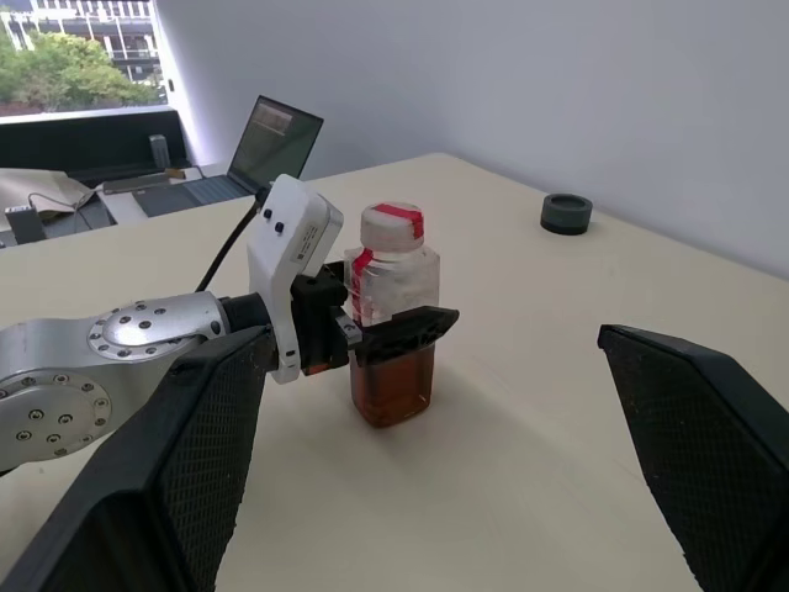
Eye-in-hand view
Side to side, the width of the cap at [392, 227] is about 3.7 centimeters.
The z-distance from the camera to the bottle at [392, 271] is 28.9 centimeters.
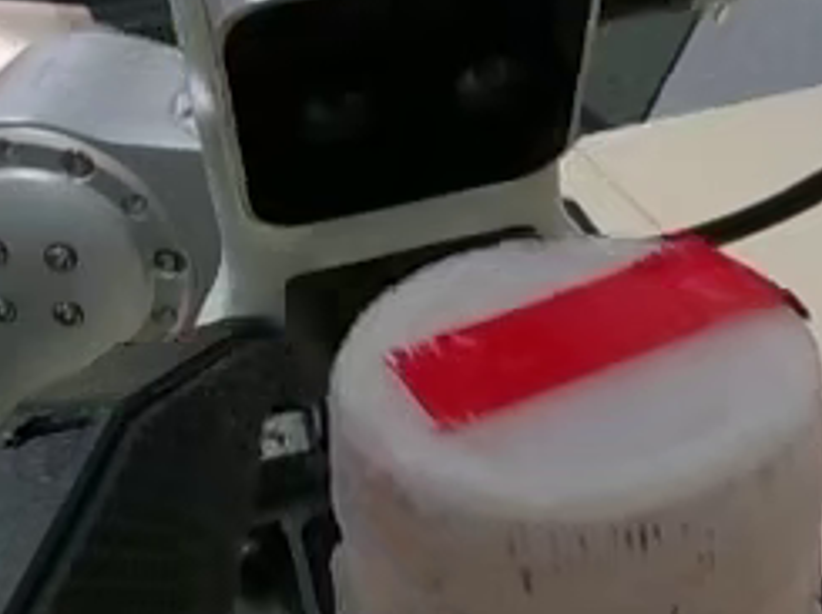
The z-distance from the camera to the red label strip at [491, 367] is 9.7 centimeters.
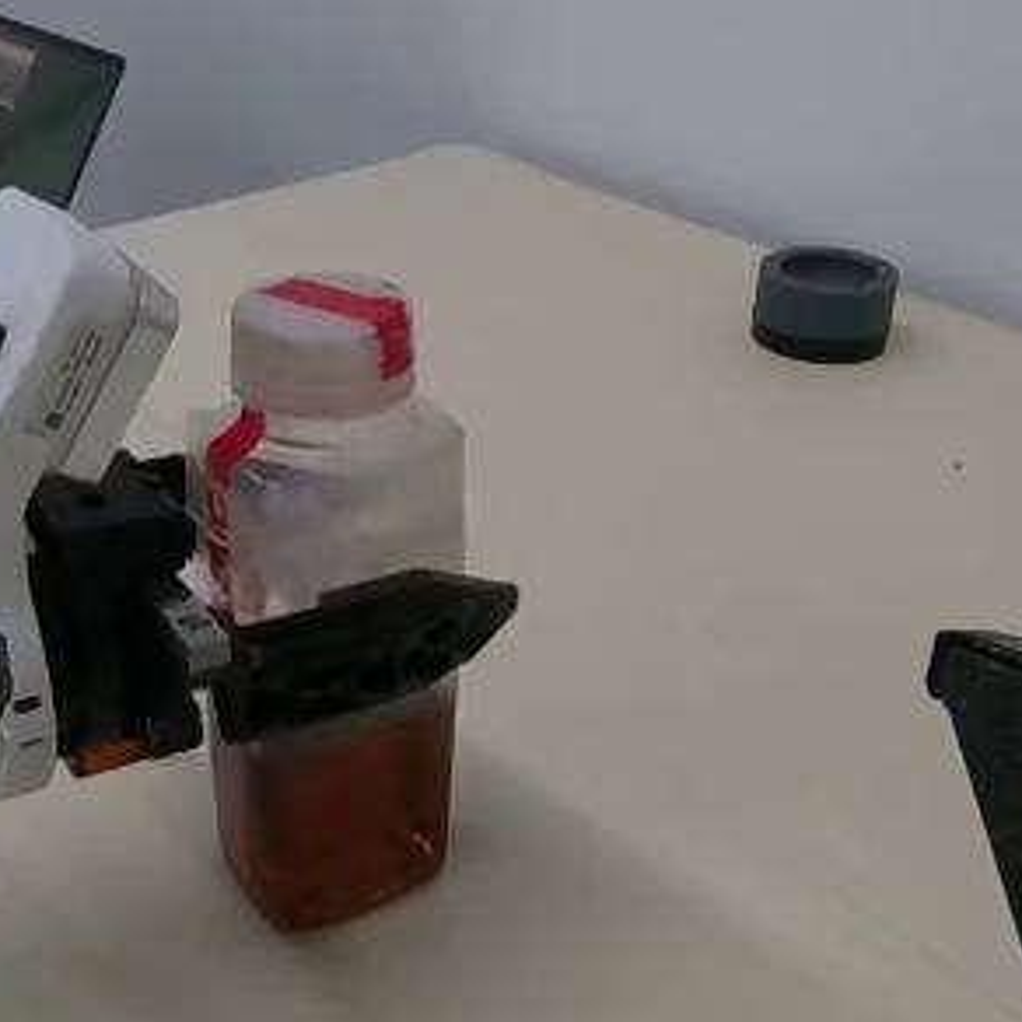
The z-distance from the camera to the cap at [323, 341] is 27.9 centimeters.
